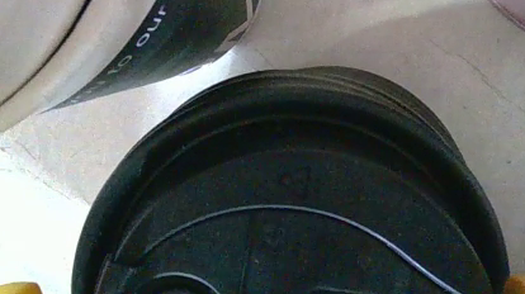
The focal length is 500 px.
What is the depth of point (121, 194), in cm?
9.7
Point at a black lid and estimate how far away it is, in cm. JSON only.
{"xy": [289, 261], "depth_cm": 8.5}
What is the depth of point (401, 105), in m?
0.114
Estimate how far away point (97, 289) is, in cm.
9.0
